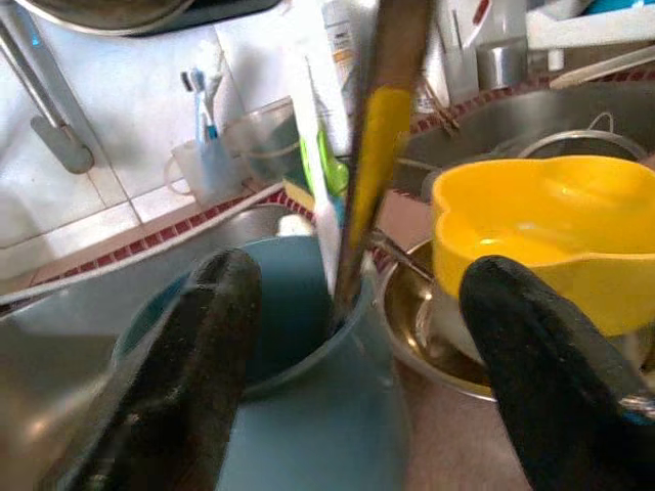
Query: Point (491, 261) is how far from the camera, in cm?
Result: roughly 9.6 cm
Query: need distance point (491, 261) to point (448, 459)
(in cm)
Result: roughly 11.0 cm
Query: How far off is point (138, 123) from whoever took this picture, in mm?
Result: roughly 536 mm
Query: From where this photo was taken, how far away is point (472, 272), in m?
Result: roughly 0.101 m
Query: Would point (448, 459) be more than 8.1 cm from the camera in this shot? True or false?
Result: true
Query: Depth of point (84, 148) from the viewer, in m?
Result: roughly 0.476 m
